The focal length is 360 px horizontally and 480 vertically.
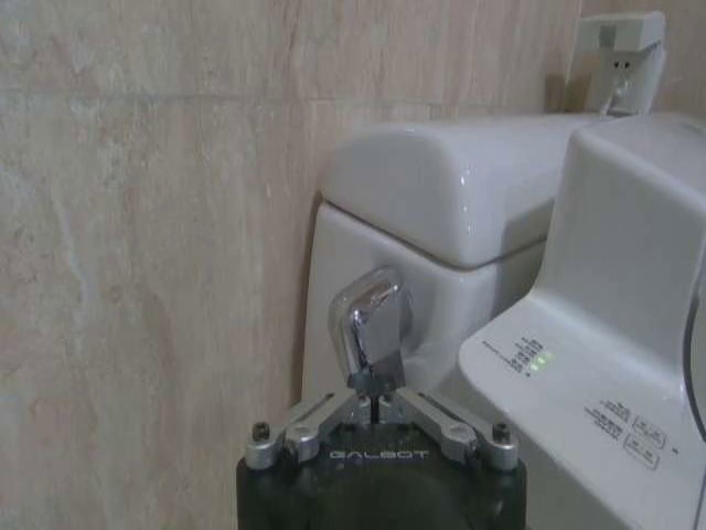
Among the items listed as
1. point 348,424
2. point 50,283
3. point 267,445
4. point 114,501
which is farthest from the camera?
point 114,501

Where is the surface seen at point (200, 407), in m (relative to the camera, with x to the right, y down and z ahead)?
(-0.146, 0.095, 0.334)

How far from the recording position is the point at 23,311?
23.0cm

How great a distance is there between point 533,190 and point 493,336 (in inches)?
5.08

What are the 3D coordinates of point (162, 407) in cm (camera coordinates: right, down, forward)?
(-16.8, 8.8, 30.9)

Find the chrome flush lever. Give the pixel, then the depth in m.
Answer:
(370,319), 0.238 m

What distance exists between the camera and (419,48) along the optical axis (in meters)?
0.419

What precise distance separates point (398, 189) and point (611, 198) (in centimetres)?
12.9

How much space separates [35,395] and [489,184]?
32.9 centimetres

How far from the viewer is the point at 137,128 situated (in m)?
0.247

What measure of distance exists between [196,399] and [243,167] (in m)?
0.164

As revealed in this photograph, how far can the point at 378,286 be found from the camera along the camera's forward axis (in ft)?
0.821

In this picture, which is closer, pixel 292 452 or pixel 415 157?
pixel 292 452

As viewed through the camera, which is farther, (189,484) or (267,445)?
(189,484)

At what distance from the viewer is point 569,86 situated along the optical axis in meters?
0.745

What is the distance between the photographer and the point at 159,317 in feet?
0.945

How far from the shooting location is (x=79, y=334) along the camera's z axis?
0.833 feet

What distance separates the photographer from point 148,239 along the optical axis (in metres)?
0.269
